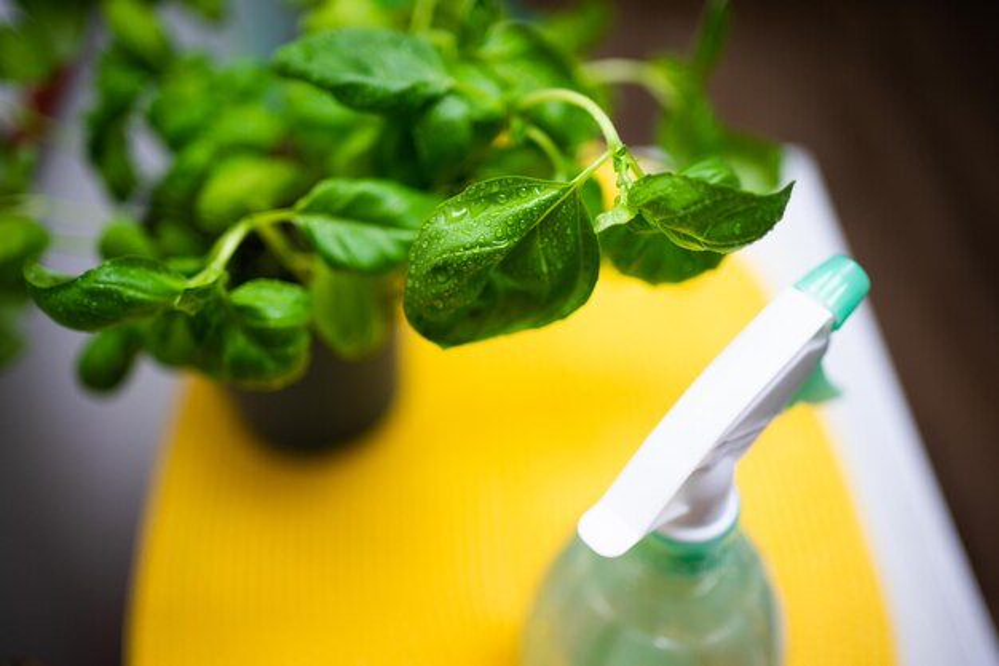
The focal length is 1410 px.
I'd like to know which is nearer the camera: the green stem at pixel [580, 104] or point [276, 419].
The nearer one is the green stem at pixel [580, 104].
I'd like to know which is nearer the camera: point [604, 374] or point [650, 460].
The nearer one is point [650, 460].
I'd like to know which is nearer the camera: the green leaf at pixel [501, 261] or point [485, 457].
The nearer one is the green leaf at pixel [501, 261].
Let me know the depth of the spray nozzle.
I'd estimate 343 mm.
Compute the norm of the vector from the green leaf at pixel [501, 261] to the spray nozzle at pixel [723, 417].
They're about 67 mm apart.
